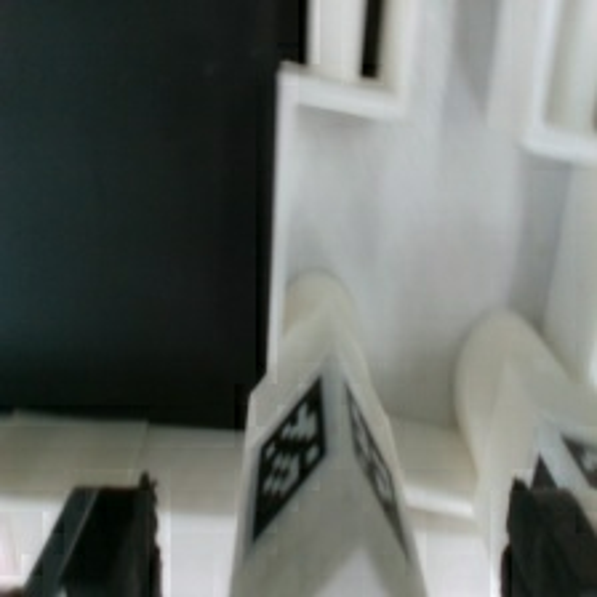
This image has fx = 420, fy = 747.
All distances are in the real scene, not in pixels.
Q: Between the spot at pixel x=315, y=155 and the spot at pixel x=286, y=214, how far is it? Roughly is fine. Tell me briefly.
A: Approximately 3 cm.
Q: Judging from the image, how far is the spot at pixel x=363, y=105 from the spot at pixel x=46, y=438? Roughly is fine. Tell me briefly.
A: Roughly 12 cm in a straight line.
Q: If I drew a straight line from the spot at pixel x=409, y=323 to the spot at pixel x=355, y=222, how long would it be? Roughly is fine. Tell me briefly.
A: Close to 3 cm.
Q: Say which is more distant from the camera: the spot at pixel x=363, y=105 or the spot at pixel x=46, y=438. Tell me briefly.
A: I think the spot at pixel x=46, y=438.
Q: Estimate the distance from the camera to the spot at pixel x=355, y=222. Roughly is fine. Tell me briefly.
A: Maybe 14 cm.
